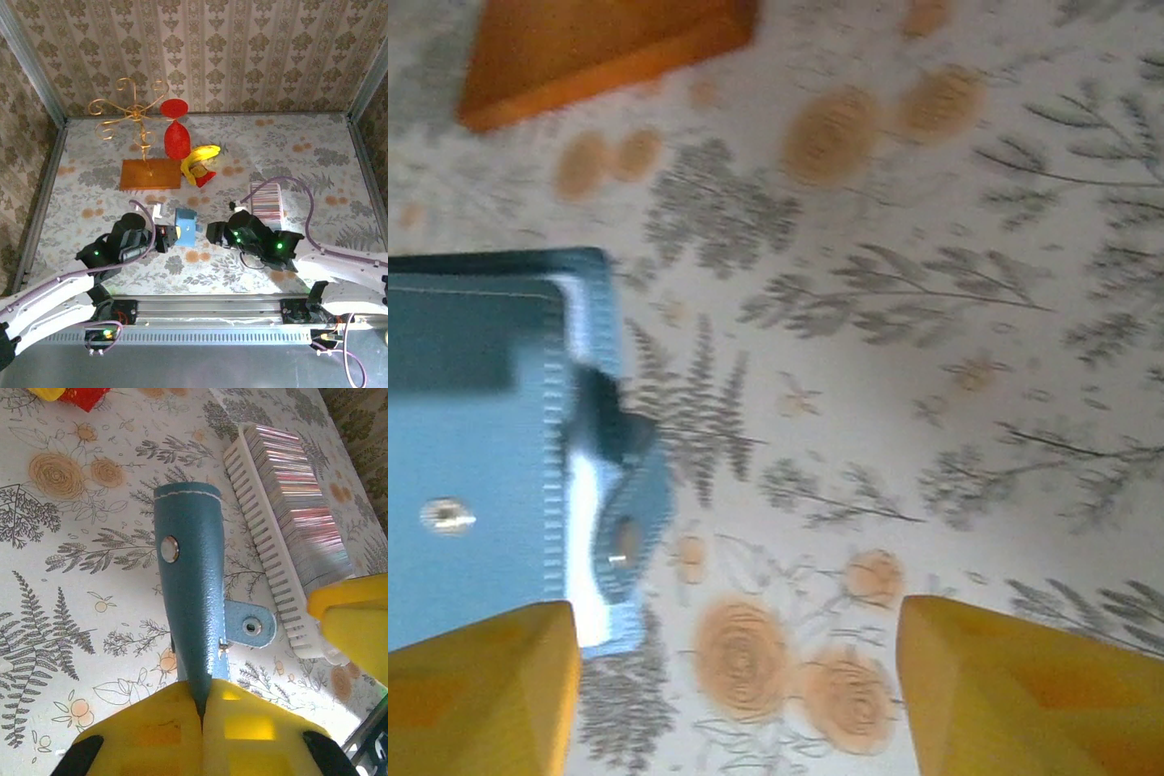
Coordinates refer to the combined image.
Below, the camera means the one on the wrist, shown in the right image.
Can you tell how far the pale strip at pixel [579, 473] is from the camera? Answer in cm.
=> 13.6 cm
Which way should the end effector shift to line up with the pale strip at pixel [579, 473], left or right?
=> Left
